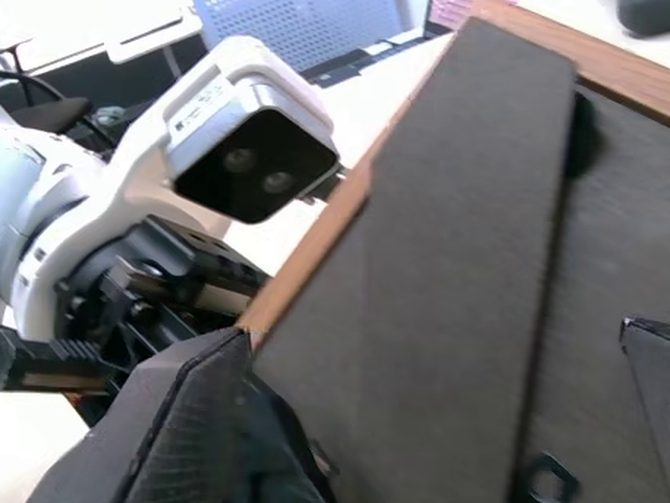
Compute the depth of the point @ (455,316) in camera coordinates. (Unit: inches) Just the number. 4.6
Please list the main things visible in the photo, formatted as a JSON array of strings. ["white robot arm", "camera module", "black gripper parts", "dark grey panel with a wooden edge", "light blue perforated panel", "white surface"]
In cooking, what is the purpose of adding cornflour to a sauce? To thicken it
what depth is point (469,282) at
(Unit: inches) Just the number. 4.6
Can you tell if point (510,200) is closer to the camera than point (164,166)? yes
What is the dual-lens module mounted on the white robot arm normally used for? Capturing images
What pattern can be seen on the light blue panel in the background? The light blue panel is covered with a regular pattern of small holes.
